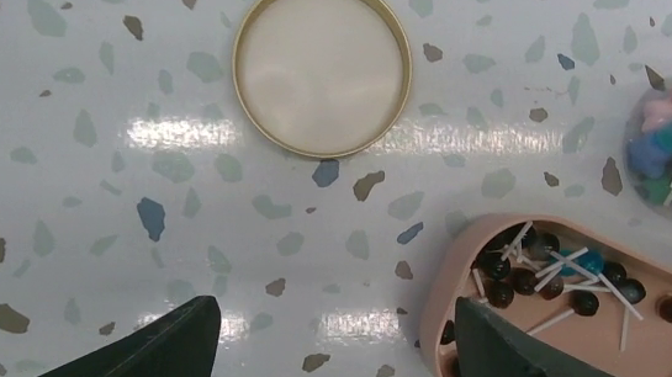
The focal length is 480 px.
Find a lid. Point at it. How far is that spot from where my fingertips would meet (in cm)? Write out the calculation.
Where the fingertips would meet: pixel (335, 306), depth: about 14.8 cm
Lid: pixel (321, 65), depth: about 23.8 cm
Ahead = object depth - fingertip depth = 23.8 - 14.8 = 9.0 cm
Right of the fingertips: about -1.2 cm
Down from the fingertips: about -10.4 cm
Distance = sqrt(ahead^2 + right^2 + down^2) = sqrt(9.0^2 + (-1.2)^2 + (-10.4)^2) = 13.8 cm
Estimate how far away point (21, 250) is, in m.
0.230
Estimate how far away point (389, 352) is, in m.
0.257
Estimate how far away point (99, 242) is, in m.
0.234
